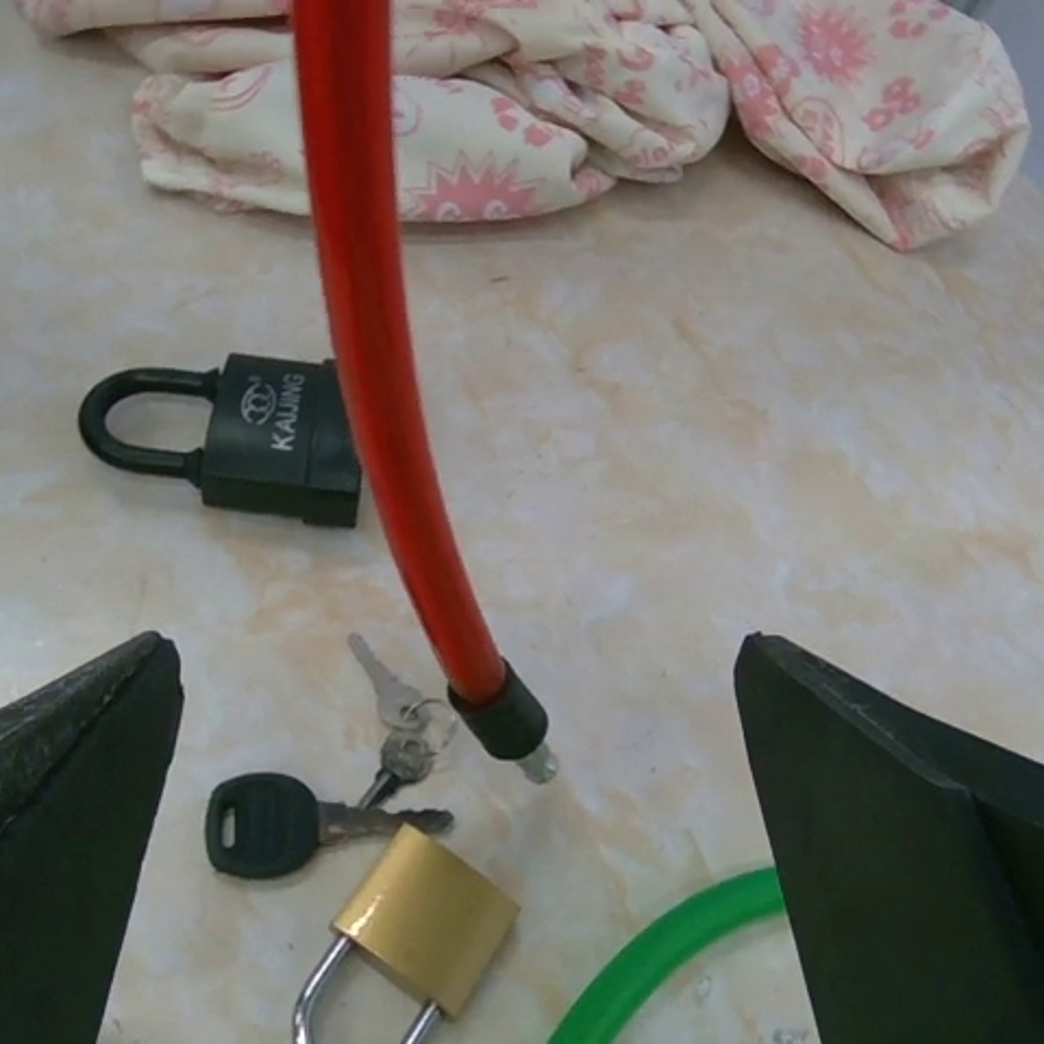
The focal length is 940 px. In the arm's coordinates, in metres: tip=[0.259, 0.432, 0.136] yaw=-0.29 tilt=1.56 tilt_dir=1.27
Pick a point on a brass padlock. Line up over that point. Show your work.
Brass padlock: at (420, 927)
Where the gripper would land: (364, 884)
Offset right in the picture ≈ 0.014 m
Offset up in the picture ≈ -0.009 m
Picture right, in the arm's axes = (cos(yaw), sin(yaw)) = (cos(-0.29), sin(-0.29)) = (0.958, -0.286)
Picture up, in the arm's axes = (-sin(yaw), cos(yaw)) = (0.286, 0.958)
Move = offset right × picture right + offset up × picture up = 0.014 × (0.958, -0.286) + (-0.009) × (0.286, 0.958) = (0.011, -0.013) m
Goal = tip + move = (0.259, 0.432) + (0.011, -0.013) = (0.270, 0.419) m
Distance to move = √(0.011² + (-0.013)²) = 0.017 m
Lined up already (within 0.02 m)? 0.017 < 0.02, so yes
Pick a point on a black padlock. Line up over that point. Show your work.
Black padlock: at (235, 436)
Where the gripper would land: (364, 884)
Offset right in the picture ≈ -0.051 m
Offset up in the picture ≈ 0.123 m
Picture right, in the arm's axes = (cos(yaw), sin(yaw)) = (cos(-0.29), sin(-0.29)) = (0.958, -0.286)
Picture up, in the arm's axes = (-sin(yaw), cos(yaw)) = (0.286, 0.958)
Move = offset right × picture right + offset up × picture up = -0.051 × (0.958, -0.286) + 0.123 × (0.286, 0.958) = (-0.014, 0.132) m
Goal = tip + move = (0.259, 0.432) + (-0.014, 0.132) = (0.245, 0.564) m
Distance to move = √((-0.014)² + 0.132²) = 0.133 m
Lined up already (within 0.02 m)? 0.133 ≥ 0.02, so no
